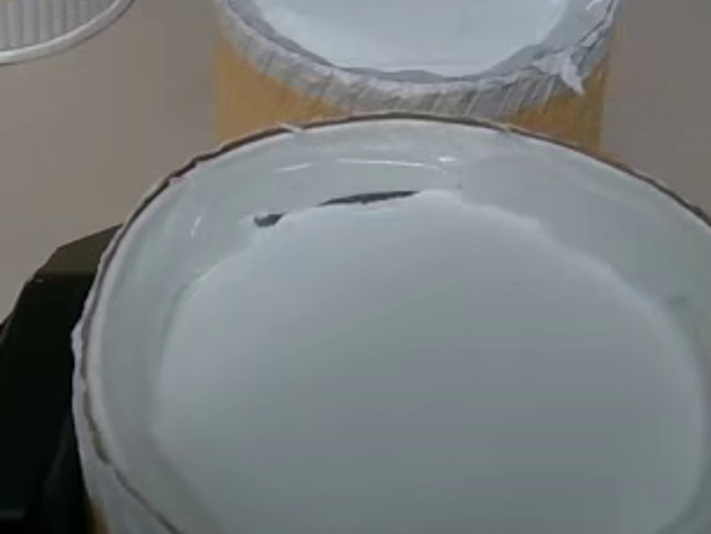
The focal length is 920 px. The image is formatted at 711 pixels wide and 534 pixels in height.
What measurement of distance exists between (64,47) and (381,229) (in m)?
0.194

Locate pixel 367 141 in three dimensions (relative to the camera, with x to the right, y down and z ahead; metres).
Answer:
(0.001, -0.011, 0.077)

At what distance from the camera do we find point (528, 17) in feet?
0.371

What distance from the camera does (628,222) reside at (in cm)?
7.1

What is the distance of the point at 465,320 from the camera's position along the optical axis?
0.067 m

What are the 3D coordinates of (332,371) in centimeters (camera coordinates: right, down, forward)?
(-0.2, 0.7, 6.5)

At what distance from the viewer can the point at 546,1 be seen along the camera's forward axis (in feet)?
0.379

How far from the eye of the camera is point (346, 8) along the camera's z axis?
0.376 ft

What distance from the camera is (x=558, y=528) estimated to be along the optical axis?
6.0 centimetres

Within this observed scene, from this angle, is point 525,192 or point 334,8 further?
point 334,8

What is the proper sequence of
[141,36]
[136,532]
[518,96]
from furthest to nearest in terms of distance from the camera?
[141,36], [518,96], [136,532]

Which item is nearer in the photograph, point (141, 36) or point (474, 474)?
point (474, 474)

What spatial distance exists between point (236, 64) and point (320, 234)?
0.164 ft

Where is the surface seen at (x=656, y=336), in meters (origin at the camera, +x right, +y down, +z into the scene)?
(0.021, 0.005, 0.067)

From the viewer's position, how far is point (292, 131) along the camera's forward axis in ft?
0.245

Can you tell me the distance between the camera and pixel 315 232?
2.81 inches

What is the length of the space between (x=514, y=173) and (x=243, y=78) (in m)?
0.050

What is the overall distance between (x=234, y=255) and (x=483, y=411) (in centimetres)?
2.2

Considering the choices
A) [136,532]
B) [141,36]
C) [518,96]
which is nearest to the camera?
[136,532]

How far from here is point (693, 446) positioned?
6.3 cm

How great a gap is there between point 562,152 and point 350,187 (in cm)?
1.7
